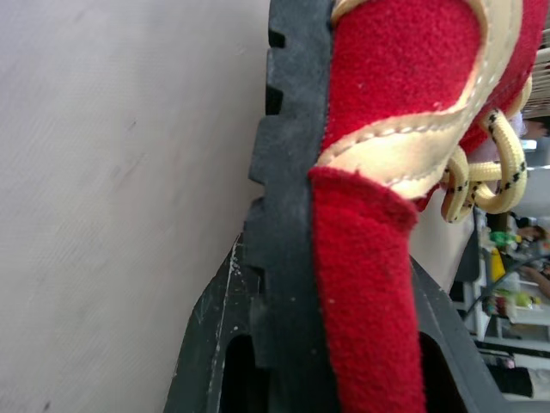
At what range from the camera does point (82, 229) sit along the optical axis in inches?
2.98

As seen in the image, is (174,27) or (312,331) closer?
(312,331)

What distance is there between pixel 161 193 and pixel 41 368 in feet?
0.150

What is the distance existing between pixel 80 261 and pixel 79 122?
1.24 inches

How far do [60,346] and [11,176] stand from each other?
3.7cm

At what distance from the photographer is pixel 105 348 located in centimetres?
7.7

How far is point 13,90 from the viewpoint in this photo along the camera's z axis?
2.66 inches

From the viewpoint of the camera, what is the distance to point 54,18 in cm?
7.4

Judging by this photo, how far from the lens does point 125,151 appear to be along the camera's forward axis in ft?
0.274

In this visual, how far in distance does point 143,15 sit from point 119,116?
29 millimetres

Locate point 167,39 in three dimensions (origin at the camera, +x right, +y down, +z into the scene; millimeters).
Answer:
(-31, -45, 93)

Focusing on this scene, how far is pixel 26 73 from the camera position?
69mm

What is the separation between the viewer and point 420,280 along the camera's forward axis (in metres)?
0.076

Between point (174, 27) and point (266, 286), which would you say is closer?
point (266, 286)

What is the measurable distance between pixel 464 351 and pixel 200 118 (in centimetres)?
8.6

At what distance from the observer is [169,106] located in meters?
0.093

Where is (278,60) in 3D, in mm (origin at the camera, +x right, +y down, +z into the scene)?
(0, -28, 66)

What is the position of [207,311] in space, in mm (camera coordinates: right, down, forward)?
(-14, 22, 68)

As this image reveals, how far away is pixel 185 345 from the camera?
0.063 metres

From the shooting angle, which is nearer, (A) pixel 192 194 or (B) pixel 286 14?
(B) pixel 286 14
